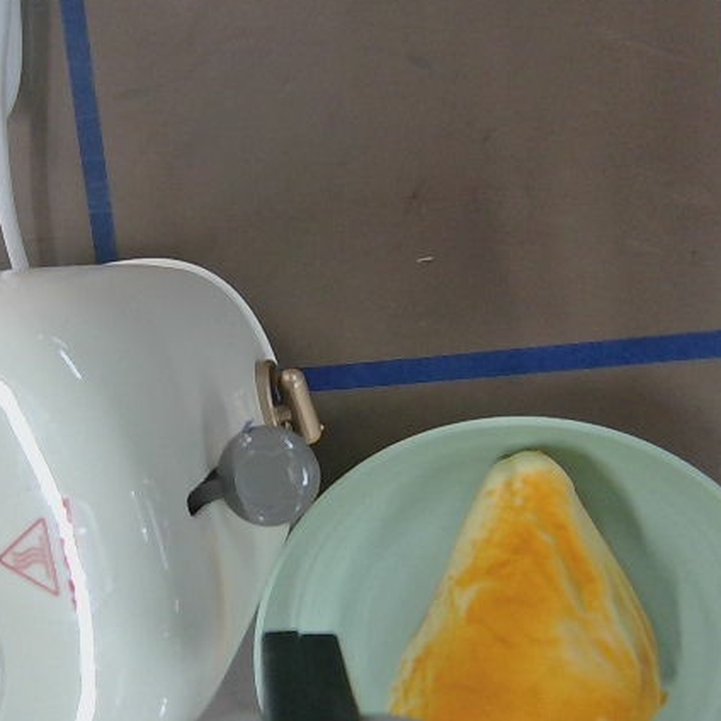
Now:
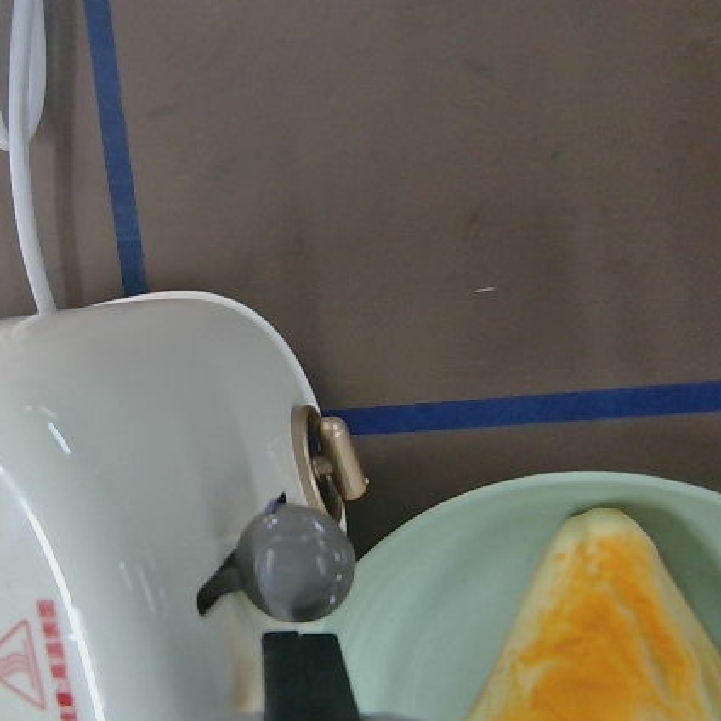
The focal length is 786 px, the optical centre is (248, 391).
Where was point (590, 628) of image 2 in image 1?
[516, 552]
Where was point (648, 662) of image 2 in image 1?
[565, 580]
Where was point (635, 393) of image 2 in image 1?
[554, 351]
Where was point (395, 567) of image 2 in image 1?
[346, 508]
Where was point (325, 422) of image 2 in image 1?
[285, 374]
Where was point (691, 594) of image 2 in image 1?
[602, 526]
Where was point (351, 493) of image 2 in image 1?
[308, 438]
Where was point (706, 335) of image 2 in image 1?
[615, 299]
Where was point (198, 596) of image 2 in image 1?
[188, 498]
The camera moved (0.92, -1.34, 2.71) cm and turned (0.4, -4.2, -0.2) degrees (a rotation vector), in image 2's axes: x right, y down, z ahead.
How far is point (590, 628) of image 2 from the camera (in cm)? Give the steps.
Match in image 1: (516, 552)
Lens distortion: small
Corrected for the turn = (516, 552) rotated by (-0.4, 4.2, 0.2) degrees = (582, 563)
Disparity in y = 563 - 628 = -65 px
Pixels from centre = 563 - 391 = 172 px
Depth = (focal length * move down - pixels from centre * move ahead) / disparity = (786 * (-1.34) - 172 * 2.71) / (-65) = (-1053.24 - 466.12) / (-65) = -1519.36 / (-65) = 23.4 cm
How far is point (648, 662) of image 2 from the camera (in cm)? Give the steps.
Match in image 1: (565, 580)
Lens distortion: small
Corrected for the turn = (565, 580) rotated by (-0.4, 4.2, 0.2) degrees = (634, 593)
Disparity in y = 593 - 662 = -69 px
Pixels from centre = 593 - 391 = 202 px
Depth = (focal length * move down - pixels from centre * move ahead) / disparity = (786 * (-1.34) - 202 * 2.71) / (-69) = (-1053.24 - 547.42) / (-69) = -1600.66 / (-69) = 23.2 cm
